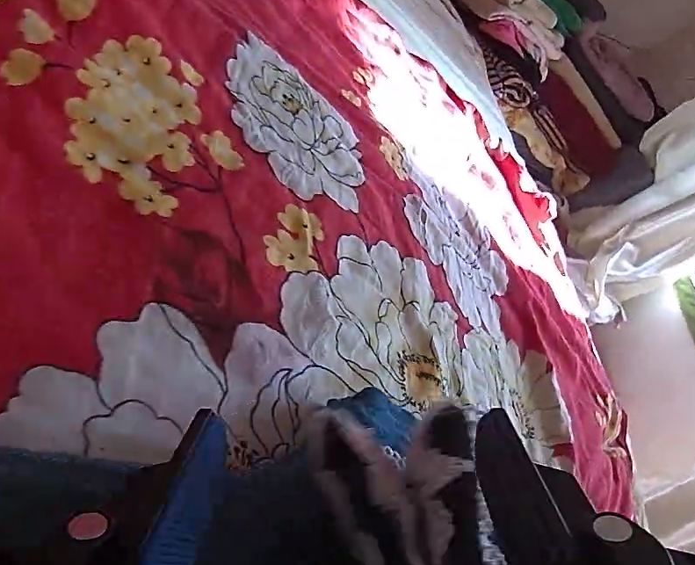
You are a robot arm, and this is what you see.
Has point (x=221, y=25) got more than 400 mm of space between it and the camera? Reply YES or NO.

NO

If I drew a straight line from point (x=329, y=231) to point (x=190, y=50), how long would it be, in millimeters? Leave out the unit.

117

Let me know the depth of point (x=422, y=128). Give it in millimeters. Leave out the unit.

507

Find the distance between point (x=87, y=298) and the camera. Give it in millimeters. Leave out the unit.

153

how about point (x=623, y=240), is it farther than 1000 mm from the camera
Reply YES or NO.

YES

Checking: how far is point (x=689, y=263) from my camera right now, in millimeters? Leave out the unit.

1632

How far is point (x=190, y=50) from where the picture was taken, in millimeters? Leave out the unit.

243

What's the z-distance of point (x=329, y=231) from the camera, in millimeters? Leave out the unit.

274

